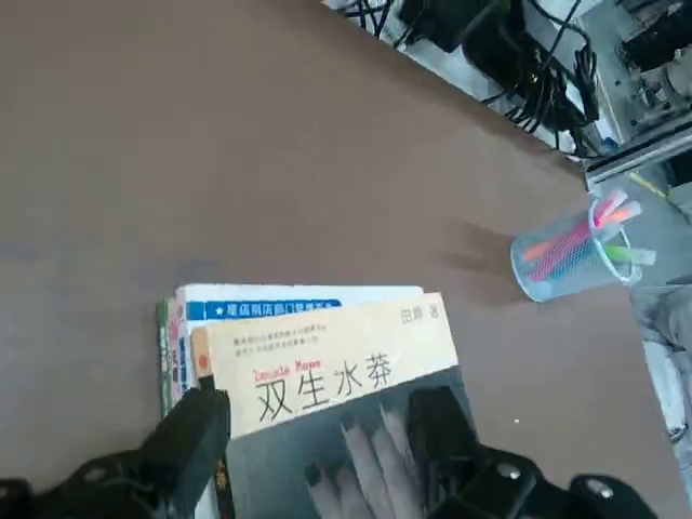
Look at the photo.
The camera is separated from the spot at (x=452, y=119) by 50.6 cm.
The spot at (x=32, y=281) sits 20.1 cm from the camera.
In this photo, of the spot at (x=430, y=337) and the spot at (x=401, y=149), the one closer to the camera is the spot at (x=430, y=337).
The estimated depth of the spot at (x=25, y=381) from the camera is 18.8 cm.
